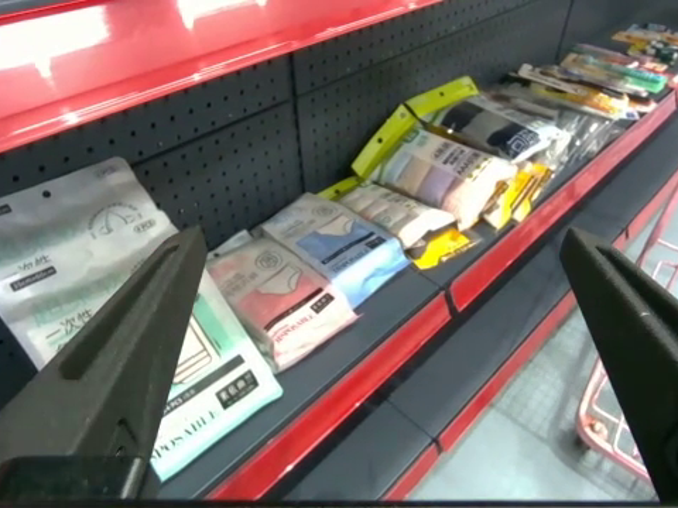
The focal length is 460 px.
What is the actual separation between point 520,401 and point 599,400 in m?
0.173

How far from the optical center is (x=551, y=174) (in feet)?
2.393

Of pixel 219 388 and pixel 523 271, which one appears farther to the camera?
pixel 523 271

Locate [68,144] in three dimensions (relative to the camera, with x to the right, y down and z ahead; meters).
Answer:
(-0.297, -0.120, 0.514)

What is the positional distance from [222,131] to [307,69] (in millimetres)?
160

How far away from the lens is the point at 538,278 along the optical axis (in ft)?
3.720

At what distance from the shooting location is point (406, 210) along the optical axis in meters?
0.677

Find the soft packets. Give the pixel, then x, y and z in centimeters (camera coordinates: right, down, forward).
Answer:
(324, 275), at (-1.9, 2.9, 58.1)

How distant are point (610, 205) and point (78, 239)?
136.7 centimetres

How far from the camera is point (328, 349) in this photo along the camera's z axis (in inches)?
21.65

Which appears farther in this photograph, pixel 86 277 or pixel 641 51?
pixel 641 51

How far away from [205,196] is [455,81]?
0.509 meters

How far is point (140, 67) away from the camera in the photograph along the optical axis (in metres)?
0.190

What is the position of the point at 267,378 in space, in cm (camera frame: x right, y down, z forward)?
(-7.6, 13.4, 49.1)

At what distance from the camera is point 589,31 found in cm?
120.9

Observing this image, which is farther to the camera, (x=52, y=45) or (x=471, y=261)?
(x=471, y=261)

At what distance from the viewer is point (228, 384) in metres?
0.474

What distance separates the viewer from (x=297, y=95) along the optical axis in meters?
0.692
